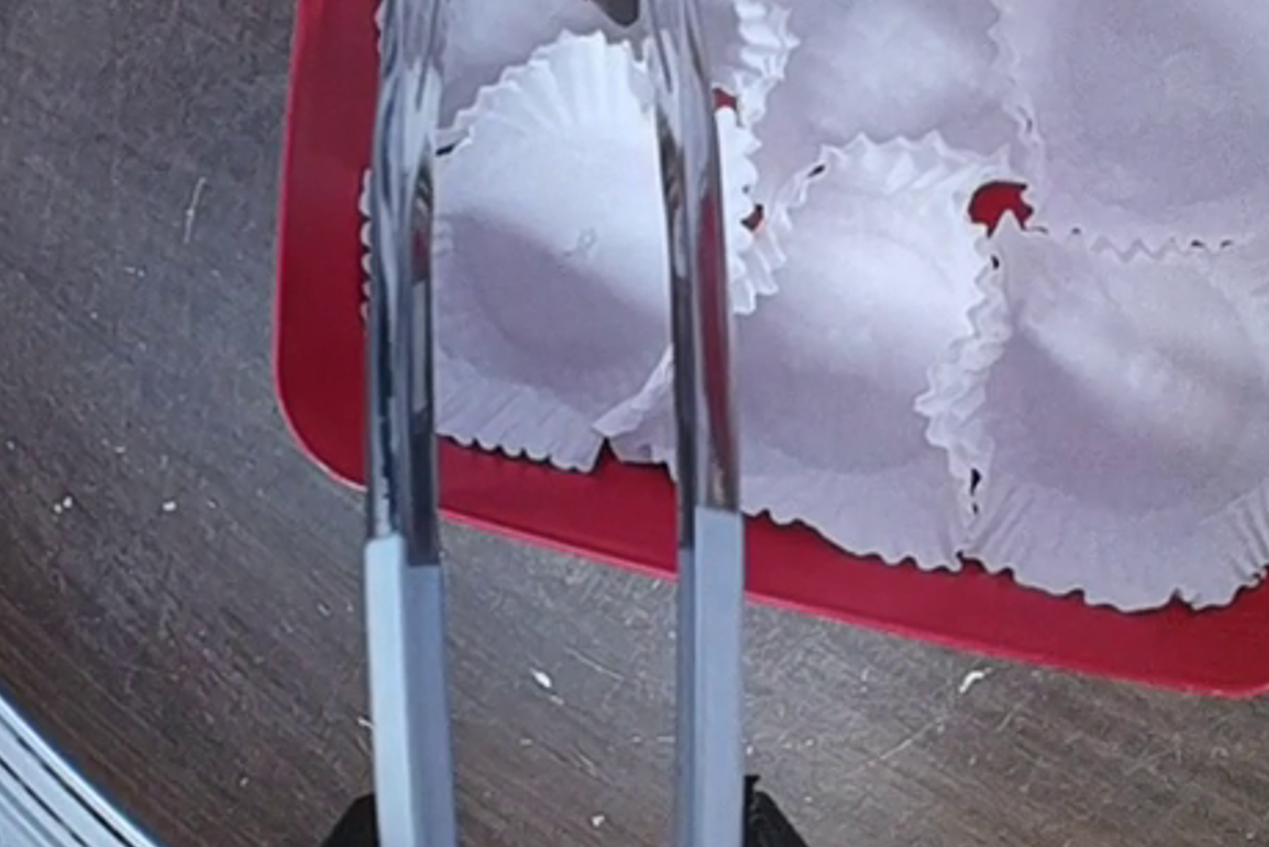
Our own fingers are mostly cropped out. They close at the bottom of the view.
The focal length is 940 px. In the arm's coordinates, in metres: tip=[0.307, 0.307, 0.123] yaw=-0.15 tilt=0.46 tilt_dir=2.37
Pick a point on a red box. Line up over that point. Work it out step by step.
Red box: pixel (611, 514)
Spot straight below the gripper: (563, 836)
Error right in the image ≈ -0.018 m (measured parallel to the ground, though from here the point appears right of the landing spot)
Error up in the image ≈ 0.013 m
Image right, in the arm's axes = (cos(yaw), sin(yaw)) = (cos(-0.15), sin(-0.15)) = (0.989, -0.149)
Image up, in the arm's axes = (-sin(yaw), cos(yaw)) = (0.149, 0.989)
Move = error right × image right + error up × image up = -0.018 × (0.989, -0.149) + 0.013 × (0.149, 0.989) = (-0.016, 0.016) m
New position = tip + move = (0.307, 0.307) + (-0.016, 0.016) = (0.291, 0.323) m
Length of the move = √((-0.016)² + 0.016²) = 0.023 m
Lined up before the move (within 0.02 m)? 0.023 ≥ 0.02, so no
